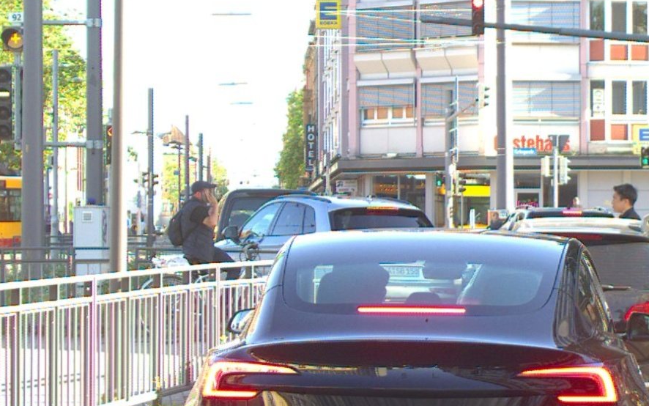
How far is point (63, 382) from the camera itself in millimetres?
14570

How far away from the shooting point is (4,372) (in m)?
13.6

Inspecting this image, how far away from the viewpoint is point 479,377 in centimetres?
899

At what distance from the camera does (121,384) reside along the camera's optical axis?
15780 millimetres

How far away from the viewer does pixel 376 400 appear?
9.01 m

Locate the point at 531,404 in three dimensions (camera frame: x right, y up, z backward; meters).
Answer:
(0.75, -0.72, -9.04)

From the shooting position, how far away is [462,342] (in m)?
8.96

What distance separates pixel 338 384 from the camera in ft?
29.5

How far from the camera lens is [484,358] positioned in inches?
352

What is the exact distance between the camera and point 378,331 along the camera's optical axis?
9.05m
